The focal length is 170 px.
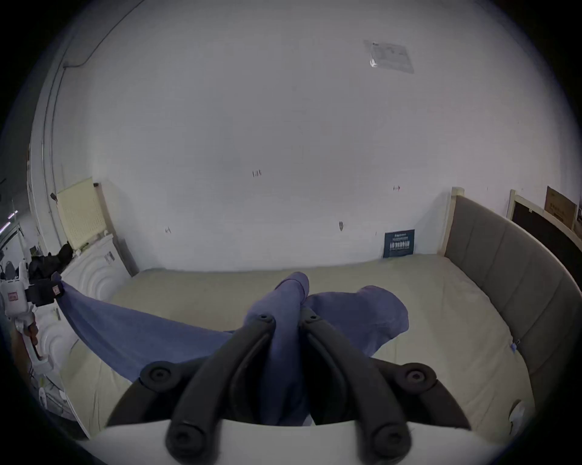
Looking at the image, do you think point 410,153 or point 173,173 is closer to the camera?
point 410,153

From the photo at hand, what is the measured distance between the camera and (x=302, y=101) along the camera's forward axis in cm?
55.3

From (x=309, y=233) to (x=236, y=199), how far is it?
36.8cm

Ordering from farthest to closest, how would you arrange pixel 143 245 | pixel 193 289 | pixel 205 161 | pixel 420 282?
pixel 143 245 > pixel 193 289 > pixel 205 161 > pixel 420 282

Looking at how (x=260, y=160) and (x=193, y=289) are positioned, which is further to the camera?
(x=193, y=289)

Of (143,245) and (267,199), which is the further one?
(143,245)

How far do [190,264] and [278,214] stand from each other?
663mm

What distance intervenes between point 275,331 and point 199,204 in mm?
851

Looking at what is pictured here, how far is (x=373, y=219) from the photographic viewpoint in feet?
2.41

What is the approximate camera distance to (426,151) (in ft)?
1.85

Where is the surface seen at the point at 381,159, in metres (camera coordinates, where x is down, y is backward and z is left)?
(-0.309, -0.621, -0.383)

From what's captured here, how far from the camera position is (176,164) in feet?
2.29

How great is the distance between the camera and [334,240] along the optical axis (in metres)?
0.80

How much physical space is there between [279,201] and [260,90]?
49.6 centimetres

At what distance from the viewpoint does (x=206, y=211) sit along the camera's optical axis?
2.604ft

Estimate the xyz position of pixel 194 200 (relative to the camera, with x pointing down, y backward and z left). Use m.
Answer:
(-0.165, -0.775, 0.491)

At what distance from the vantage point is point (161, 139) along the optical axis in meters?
0.64

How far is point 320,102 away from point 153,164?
0.90 m

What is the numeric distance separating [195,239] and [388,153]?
1051 mm

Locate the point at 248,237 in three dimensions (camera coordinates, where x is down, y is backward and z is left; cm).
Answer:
(2.3, -83.1, 21.0)

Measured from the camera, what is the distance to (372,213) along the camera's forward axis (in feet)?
2.38

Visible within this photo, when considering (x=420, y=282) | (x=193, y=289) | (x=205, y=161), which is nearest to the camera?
(x=420, y=282)

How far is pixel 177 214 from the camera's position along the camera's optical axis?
818 millimetres
